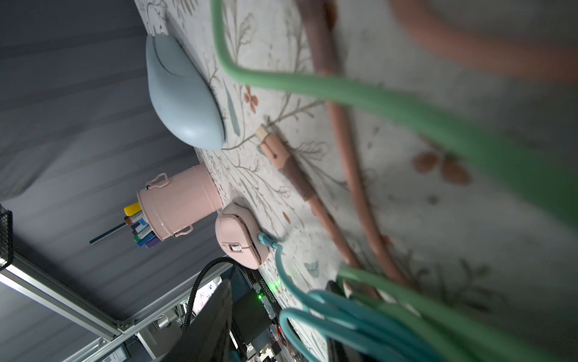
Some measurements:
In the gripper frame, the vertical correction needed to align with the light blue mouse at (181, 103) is 67 millimeters up.
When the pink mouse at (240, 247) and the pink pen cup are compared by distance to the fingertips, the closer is the pink mouse.
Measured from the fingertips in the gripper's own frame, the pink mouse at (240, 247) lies 40 millimeters left, 59 millimeters down and 88 millimeters forward.
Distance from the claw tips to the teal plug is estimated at 93 millimeters.
